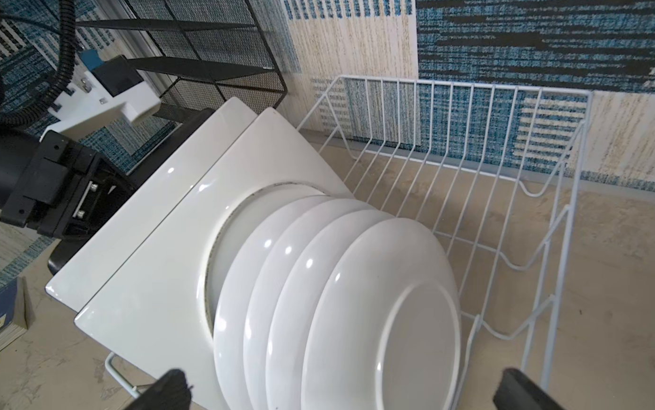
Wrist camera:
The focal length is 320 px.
Q1. What is the depth value of pixel column 606, row 190?
A1. 396 millimetres

Q2. Say whether pixel column 277, row 280 is located less than 100 millimetres from the camera that shot this.
A2. nope

Q3. What's the z-distance of pixel column 31, row 192 from the camera?
A3. 226 millimetres

Q4. Need depth of pixel column 44, row 357 from the camera.
A4. 469 millimetres

Q5. If I drew a straight line from pixel column 44, row 357 to pixel column 430, row 259, how long would it be?
A5. 553 millimetres

Q6. What distance separates pixel column 430, row 259 from the camera?
A6. 253 millimetres

Q7. Estimate the distance from the camera to pixel column 4, row 7.
A7. 578 millimetres

Q8. what is distance of pixel column 8, row 58 to the camera
A8. 593 millimetres

